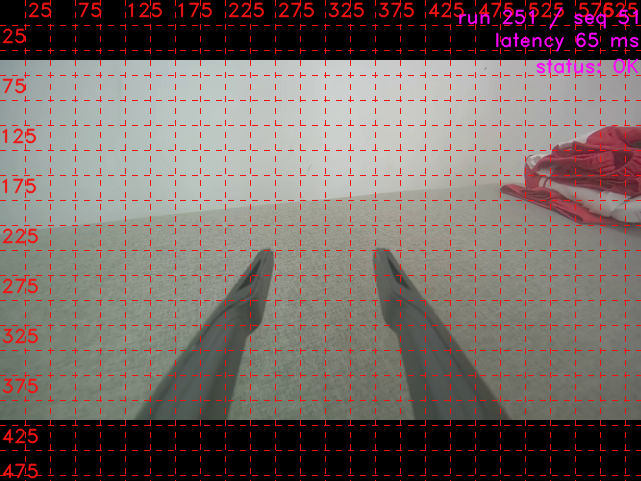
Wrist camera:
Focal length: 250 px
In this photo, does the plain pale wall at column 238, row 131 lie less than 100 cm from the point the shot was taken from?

yes

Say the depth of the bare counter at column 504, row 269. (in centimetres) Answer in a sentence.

The camera is 20.6 cm from the bare counter at column 504, row 269.

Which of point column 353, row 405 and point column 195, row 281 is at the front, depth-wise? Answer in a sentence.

Point column 353, row 405 is in front.

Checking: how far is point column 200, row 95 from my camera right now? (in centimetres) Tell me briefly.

39.8 cm.

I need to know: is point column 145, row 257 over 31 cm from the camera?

no

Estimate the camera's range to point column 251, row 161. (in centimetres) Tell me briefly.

Maybe 47.0 cm.

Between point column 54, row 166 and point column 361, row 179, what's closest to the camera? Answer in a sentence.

Point column 54, row 166 is in front.

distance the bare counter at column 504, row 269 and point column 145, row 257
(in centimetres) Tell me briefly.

Close to 29.2 cm.

